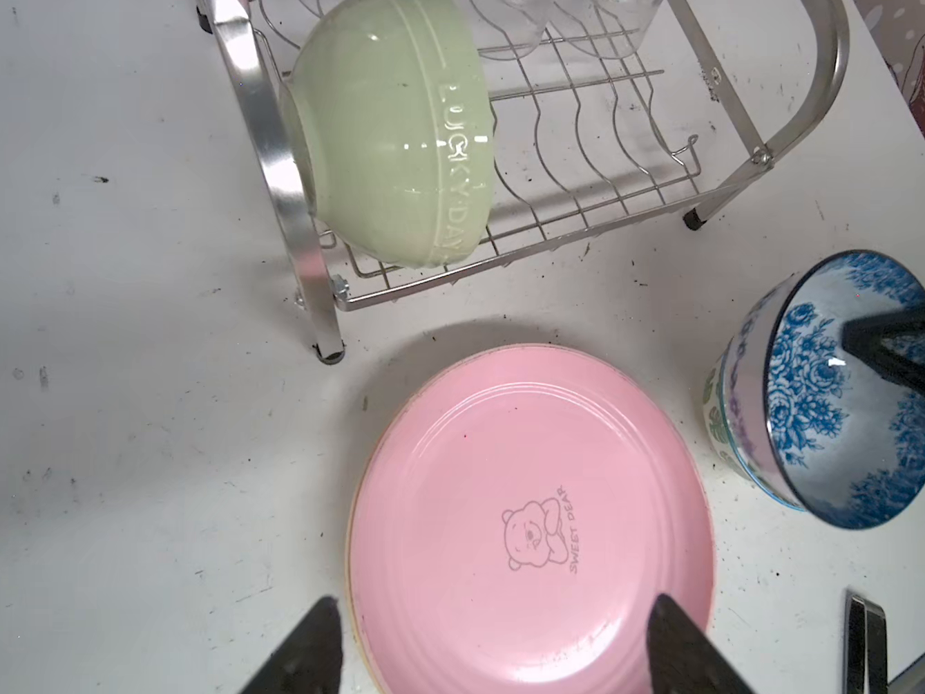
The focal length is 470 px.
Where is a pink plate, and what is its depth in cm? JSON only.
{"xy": [528, 520], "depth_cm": 27.0}
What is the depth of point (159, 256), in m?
0.268
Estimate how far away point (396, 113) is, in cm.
17.5
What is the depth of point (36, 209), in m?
0.256
